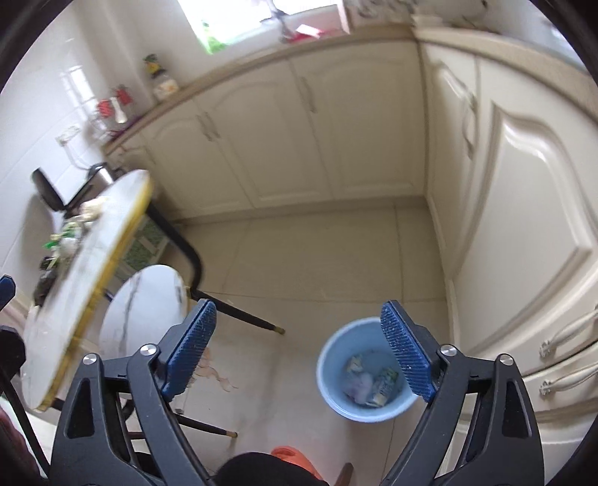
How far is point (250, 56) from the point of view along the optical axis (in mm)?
978

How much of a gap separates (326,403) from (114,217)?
0.73m

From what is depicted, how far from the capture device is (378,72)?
557 mm

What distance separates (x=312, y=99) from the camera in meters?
0.69

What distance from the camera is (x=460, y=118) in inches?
14.23

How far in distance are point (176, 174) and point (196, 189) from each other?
0.14 meters

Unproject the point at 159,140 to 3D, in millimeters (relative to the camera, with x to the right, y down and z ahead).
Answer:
(-681, -497, 916)

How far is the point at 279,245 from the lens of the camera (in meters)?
1.09

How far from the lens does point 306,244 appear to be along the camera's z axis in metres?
1.04

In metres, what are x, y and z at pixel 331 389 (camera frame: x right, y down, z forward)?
(0.080, 0.345, 0.450)

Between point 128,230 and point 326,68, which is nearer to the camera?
point 128,230

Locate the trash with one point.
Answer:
[368, 380]

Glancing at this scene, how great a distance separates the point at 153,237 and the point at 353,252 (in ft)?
3.56

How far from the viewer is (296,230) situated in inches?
43.74

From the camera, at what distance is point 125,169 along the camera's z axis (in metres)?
0.96

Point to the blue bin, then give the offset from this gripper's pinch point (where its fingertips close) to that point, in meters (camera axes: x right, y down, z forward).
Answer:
[329, 385], offset (0.076, 0.304, 0.330)

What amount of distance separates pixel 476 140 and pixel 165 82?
5.270 ft

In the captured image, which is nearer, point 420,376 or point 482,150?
point 420,376

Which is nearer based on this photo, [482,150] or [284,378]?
[482,150]
